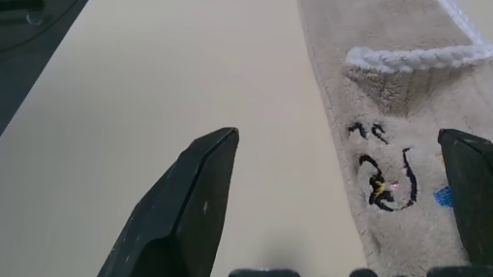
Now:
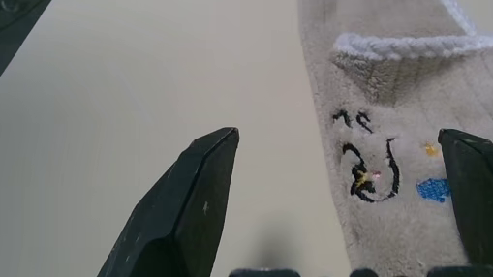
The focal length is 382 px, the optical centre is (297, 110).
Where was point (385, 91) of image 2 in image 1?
[397, 102]
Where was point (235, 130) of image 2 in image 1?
on the gripper
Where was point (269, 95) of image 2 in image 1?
[282, 106]
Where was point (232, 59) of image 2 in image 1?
[246, 71]
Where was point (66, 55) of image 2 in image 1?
[87, 68]
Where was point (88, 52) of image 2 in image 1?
[108, 65]
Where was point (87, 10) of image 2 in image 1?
[107, 24]
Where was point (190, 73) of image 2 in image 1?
[205, 85]
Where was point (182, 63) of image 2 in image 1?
[198, 75]
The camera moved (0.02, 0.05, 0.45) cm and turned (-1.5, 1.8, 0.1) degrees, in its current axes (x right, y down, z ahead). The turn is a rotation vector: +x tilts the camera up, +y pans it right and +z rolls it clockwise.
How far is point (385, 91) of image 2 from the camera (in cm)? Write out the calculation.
In image 1: (397, 102)
Lens distortion: small
With the camera's turn undone = (397, 102) rotated by (1.5, -1.8, -0.1) degrees = (384, 92)
Disparity in x = 384 - 385 = -1 px, too small to triangulate
Depth ≈ 18.1 cm
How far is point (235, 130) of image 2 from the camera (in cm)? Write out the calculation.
In image 1: it moves with the camera, so can't triangulate
Depth ≈ 12.2 cm
